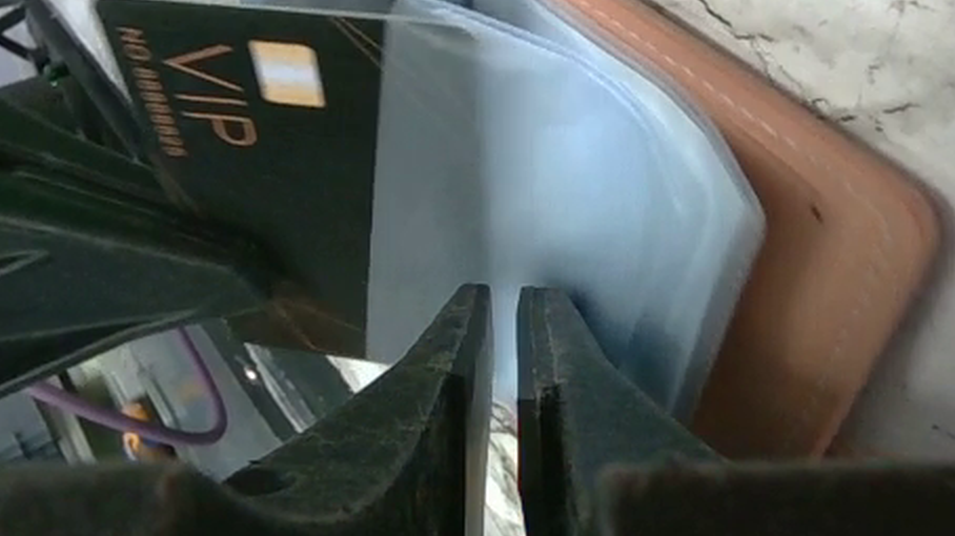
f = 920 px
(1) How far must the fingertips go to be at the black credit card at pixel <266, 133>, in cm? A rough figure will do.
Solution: approx. 5 centimeters
